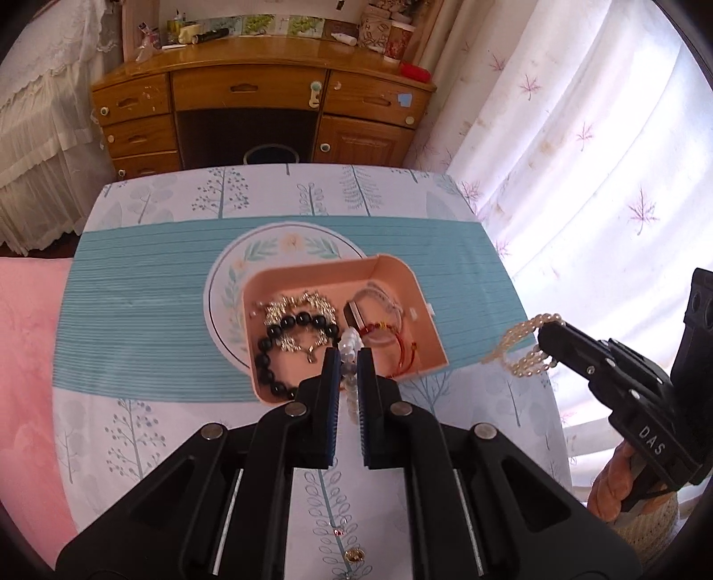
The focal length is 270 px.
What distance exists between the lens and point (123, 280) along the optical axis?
271 mm

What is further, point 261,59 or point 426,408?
point 261,59

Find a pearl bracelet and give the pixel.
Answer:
[349,345]

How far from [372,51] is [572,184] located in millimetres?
1012

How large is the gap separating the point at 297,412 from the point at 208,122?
1.028 m

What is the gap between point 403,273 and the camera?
31.6 cm

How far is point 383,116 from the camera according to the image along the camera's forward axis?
0.839 m

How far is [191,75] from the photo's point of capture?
576mm

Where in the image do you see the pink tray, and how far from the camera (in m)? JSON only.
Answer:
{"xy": [425, 321], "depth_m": 0.293}

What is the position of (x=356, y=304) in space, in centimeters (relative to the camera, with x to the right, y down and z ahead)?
(0.8, 2.6, 33.3)

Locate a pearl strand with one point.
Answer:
[515,337]

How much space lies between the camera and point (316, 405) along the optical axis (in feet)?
0.280

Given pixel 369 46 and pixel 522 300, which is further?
pixel 369 46

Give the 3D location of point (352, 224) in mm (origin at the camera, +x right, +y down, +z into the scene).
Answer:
(4, -86, 402)

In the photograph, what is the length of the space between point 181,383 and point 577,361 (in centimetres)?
33.3

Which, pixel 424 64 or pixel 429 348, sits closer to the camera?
pixel 429 348

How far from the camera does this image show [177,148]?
0.808 m

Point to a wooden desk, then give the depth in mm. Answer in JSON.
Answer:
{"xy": [265, 106], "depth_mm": 755}

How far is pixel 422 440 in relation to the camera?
66 millimetres

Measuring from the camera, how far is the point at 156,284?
0.929ft

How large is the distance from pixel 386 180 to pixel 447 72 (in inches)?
24.45
